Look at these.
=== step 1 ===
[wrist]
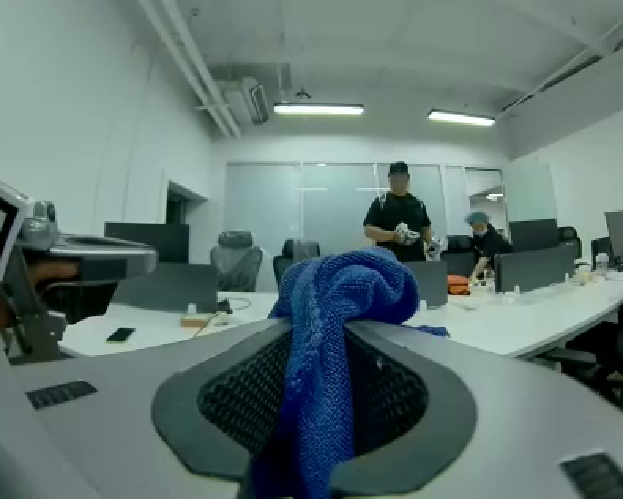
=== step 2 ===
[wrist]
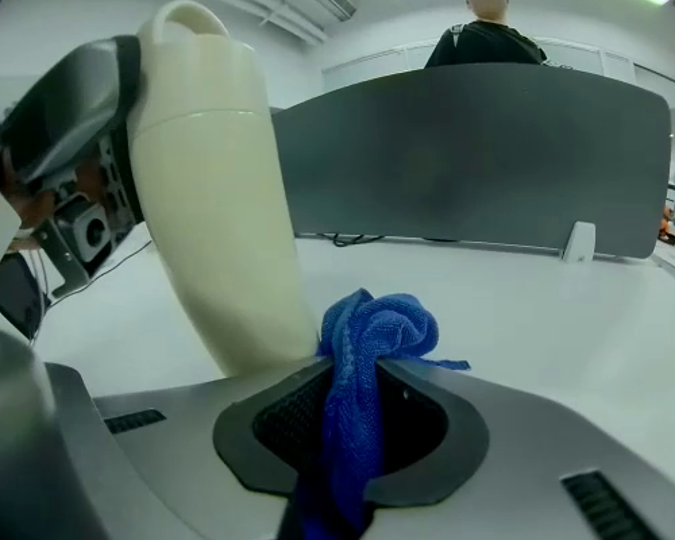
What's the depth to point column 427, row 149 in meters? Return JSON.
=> {"estimate_m": 0.24}
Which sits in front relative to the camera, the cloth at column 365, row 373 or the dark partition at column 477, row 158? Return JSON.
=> {"estimate": "cloth"}
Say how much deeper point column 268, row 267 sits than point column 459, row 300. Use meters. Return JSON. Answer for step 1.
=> {"estimate_m": 0.95}
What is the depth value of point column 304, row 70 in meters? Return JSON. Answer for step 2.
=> {"estimate_m": 2.08}
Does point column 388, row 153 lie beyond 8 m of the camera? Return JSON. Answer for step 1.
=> {"estimate": false}
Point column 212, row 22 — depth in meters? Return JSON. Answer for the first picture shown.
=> {"estimate_m": 1.76}
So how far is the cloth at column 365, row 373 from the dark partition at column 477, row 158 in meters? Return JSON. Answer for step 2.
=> {"estimate_m": 0.28}
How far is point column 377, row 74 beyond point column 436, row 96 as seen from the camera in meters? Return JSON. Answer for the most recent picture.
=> {"estimate_m": 1.56}
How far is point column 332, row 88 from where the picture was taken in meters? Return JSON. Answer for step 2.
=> {"estimate_m": 2.07}
